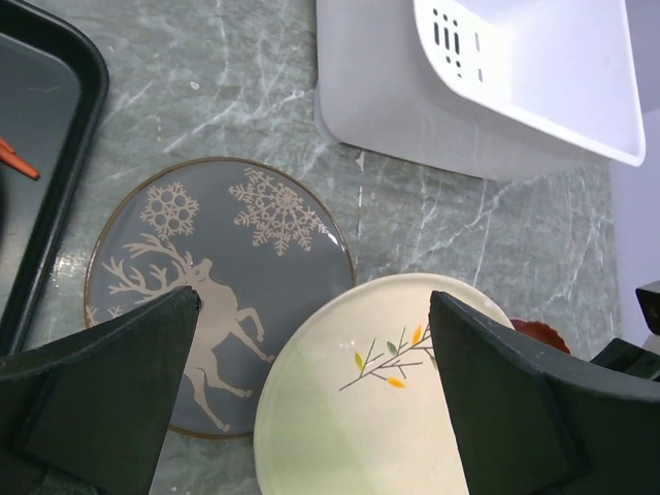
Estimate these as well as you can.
1. If the image were rotated 180 degrees, which side would the grey reindeer plate at (x=228, y=227) be on, right or left?
a: right
b: left
a
2. Would a gripper nudging the black tray at (x=54, y=71) straight to the image's closest side edge push it right or left?
a: left
b: right
a
